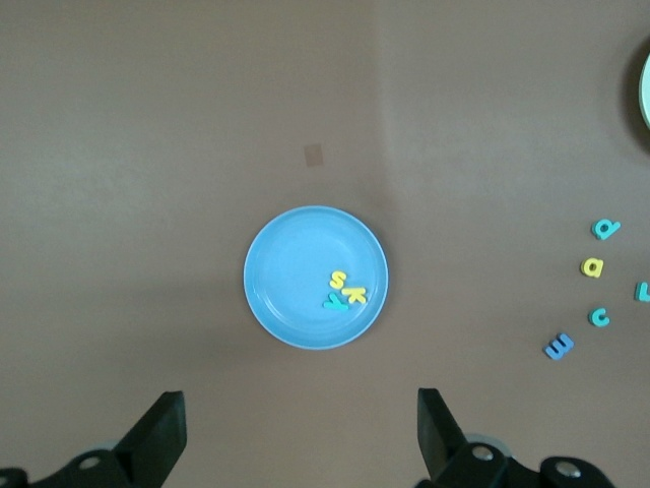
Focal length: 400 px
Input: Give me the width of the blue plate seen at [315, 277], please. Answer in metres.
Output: ~0.198 m
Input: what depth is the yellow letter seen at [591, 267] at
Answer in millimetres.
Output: ~545 mm
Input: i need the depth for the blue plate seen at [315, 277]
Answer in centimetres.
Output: ~55.4 cm
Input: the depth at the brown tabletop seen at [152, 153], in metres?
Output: ~0.550 m
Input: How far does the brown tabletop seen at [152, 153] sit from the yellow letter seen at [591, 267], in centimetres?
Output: ~63.5 cm
